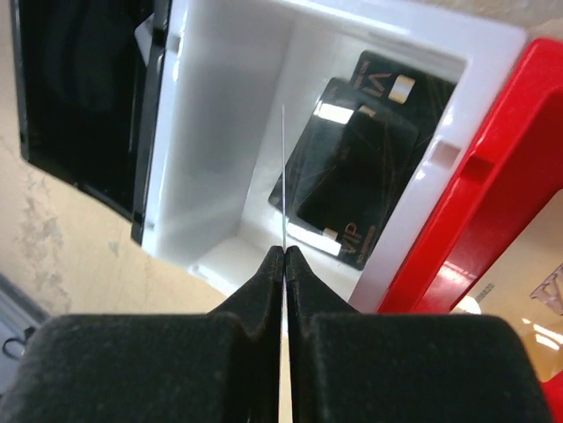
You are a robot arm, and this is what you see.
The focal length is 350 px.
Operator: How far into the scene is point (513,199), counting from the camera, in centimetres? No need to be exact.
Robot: 16 cm
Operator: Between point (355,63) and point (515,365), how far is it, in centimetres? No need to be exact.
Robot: 17 cm
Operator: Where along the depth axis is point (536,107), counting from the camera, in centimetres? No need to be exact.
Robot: 9 cm
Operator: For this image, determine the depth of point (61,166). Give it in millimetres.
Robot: 246 mm
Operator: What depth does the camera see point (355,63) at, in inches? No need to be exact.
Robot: 7 in
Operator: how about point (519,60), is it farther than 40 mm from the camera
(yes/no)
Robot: yes
